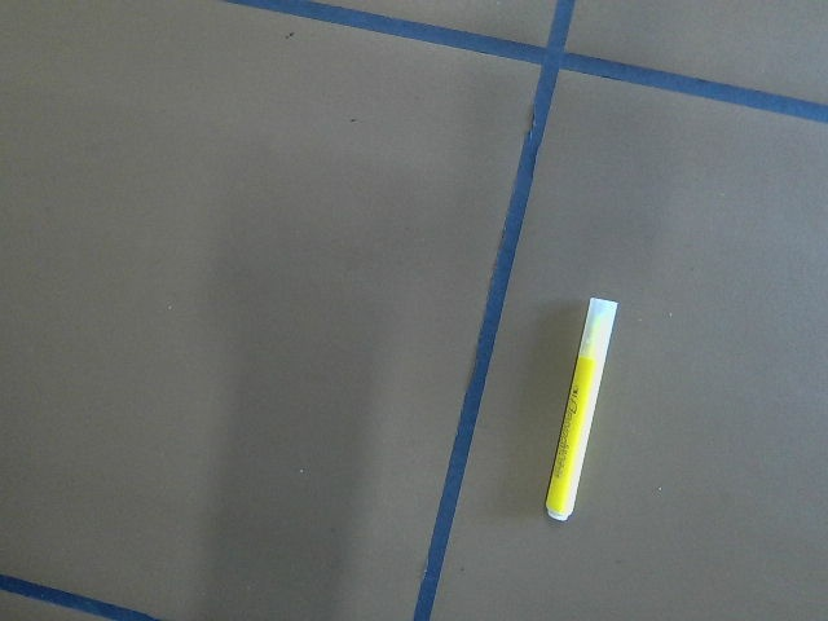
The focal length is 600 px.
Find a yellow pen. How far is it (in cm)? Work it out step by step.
Location: (599, 322)
Endpoints: (556, 519), (603, 300)
Apparent size = sqrt((603 - 556)^2 + (519 - 300)^2) = 224 px
Real size: about 13.1 cm
Distance from the camera = focal length * real size / apparent size = 600 * 13.1 / 224 = 35.1 cm
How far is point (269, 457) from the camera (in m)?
0.373
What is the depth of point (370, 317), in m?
0.367
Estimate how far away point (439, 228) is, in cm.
36.3
